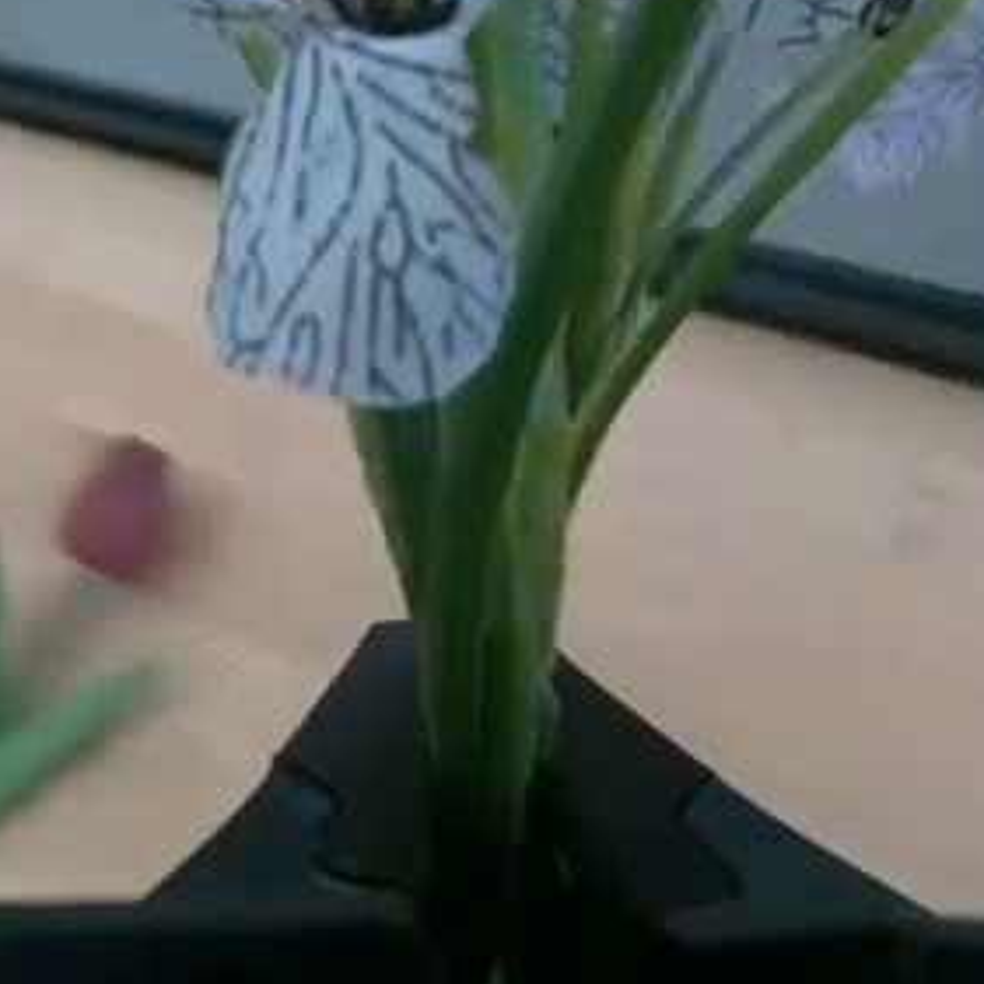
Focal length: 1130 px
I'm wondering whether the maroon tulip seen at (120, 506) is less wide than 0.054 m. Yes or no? Yes.
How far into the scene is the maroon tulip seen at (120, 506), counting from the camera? 0.352 m.
